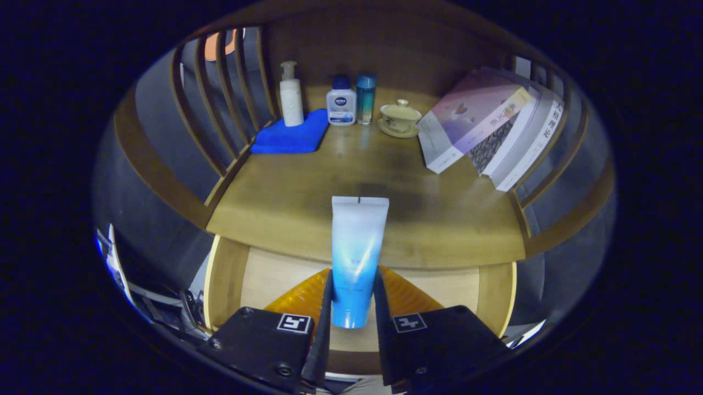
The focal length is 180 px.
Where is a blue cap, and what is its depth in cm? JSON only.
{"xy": [340, 83], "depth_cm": 26.5}
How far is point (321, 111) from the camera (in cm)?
36.3
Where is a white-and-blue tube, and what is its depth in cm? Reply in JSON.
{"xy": [357, 253], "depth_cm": 11.2}
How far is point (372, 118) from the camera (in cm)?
37.1
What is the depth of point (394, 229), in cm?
21.8
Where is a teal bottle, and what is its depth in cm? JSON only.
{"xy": [364, 98], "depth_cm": 30.9}
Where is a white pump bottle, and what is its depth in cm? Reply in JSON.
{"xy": [290, 95], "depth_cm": 28.3}
